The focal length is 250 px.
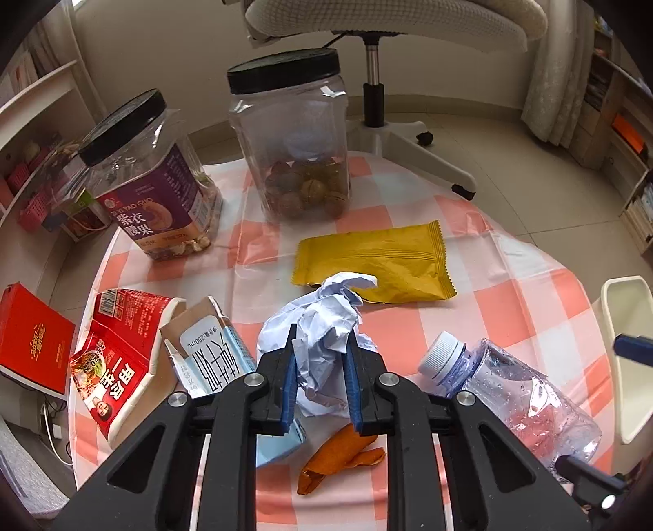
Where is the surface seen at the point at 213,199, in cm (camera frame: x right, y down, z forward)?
(-12.2, -7.9, 25.7)

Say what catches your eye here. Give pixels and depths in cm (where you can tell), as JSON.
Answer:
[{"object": "crumpled white paper ball", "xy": [327, 323], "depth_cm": 10.1}, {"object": "checked tablecloth", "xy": [490, 294], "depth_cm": 18.4}, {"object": "small milk carton", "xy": [216, 351], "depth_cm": 15.1}, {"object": "office chair", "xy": [385, 127], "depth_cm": 54.1}, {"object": "red box", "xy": [33, 339]}, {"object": "yellow snack wrapper", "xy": [380, 262], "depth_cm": 19.6}]

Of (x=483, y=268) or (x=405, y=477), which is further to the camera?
(x=483, y=268)

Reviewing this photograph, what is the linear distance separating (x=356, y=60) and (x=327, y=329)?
1084 millimetres

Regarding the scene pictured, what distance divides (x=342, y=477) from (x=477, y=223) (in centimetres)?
25.4

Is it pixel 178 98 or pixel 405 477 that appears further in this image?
pixel 178 98

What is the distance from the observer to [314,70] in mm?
137

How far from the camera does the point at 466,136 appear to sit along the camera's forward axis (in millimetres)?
797

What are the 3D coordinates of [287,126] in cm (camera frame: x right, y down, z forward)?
(-2.5, -10.9, 16.7)

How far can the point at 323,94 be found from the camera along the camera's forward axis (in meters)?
0.15

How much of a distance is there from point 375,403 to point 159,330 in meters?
0.17

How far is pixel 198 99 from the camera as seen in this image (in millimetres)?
767

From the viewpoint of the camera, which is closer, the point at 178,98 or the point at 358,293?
the point at 358,293

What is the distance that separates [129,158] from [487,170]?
0.93 meters

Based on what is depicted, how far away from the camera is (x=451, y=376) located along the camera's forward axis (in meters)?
0.13

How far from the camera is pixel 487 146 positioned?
75.7 cm

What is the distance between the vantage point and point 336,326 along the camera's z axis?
0.331ft

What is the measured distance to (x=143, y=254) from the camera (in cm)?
26.2
